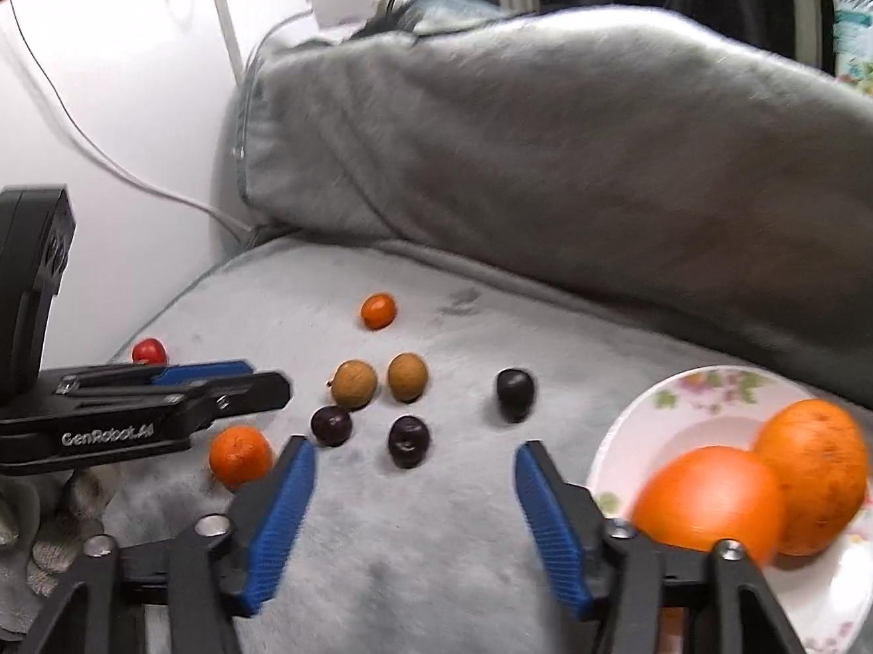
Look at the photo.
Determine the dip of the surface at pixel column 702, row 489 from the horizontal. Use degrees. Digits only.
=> 17
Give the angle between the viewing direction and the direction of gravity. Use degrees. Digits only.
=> 49
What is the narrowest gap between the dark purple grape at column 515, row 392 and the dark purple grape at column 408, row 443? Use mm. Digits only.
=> 41
